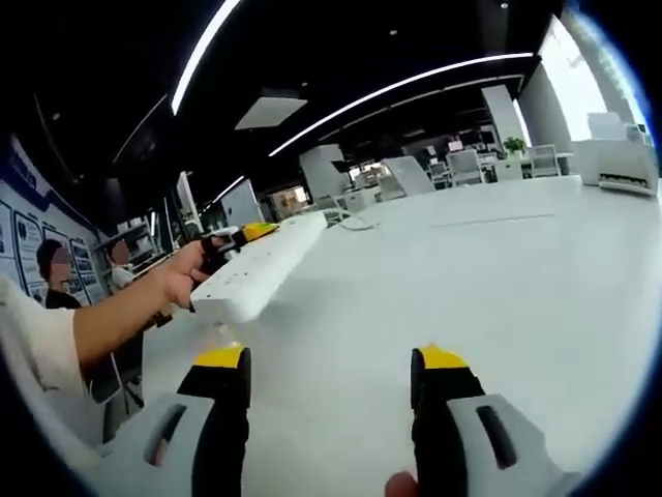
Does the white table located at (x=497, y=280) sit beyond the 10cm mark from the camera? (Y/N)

Y

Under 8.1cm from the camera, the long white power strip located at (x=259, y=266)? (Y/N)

N

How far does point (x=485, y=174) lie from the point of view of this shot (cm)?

Looks like 226.7cm.

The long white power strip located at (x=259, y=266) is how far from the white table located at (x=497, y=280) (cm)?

I get 24.6cm.

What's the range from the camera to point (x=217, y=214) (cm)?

About 516.9cm from the camera.

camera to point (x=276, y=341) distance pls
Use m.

Approximately 0.229m.

